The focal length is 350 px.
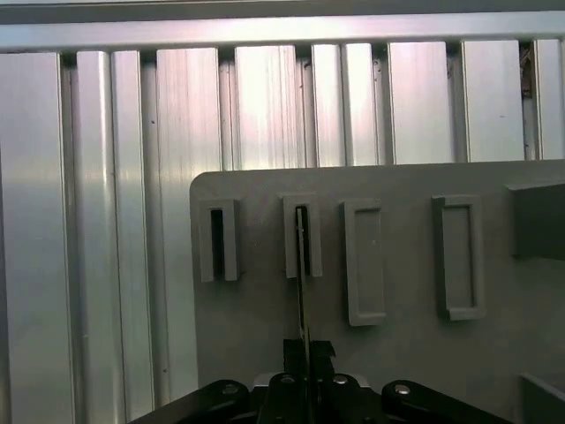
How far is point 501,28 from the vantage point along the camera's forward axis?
7.19 inches

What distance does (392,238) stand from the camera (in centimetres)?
17.1

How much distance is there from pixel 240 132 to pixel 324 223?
63 millimetres

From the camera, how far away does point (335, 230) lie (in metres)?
0.17

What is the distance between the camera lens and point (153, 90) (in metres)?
0.18

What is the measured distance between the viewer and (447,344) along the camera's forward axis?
0.17 metres

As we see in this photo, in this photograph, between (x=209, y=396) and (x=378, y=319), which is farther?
(x=378, y=319)

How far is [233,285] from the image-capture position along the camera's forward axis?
170mm

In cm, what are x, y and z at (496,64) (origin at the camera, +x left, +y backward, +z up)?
(-11.4, -18.3, 8.1)

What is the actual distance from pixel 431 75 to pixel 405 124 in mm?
29

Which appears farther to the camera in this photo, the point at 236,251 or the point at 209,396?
the point at 236,251

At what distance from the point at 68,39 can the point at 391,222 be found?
0.612ft

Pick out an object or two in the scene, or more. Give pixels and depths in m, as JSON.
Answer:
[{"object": "plate", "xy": [406, 362], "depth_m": 0.172}, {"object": "ram", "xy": [302, 266], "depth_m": 0.156}]

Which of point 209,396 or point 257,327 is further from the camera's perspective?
point 257,327

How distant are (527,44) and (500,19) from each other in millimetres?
21

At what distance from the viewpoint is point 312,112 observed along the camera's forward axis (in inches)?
7.14

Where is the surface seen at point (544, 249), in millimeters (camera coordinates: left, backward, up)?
(-118, -155, -15)

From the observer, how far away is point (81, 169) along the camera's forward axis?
177mm
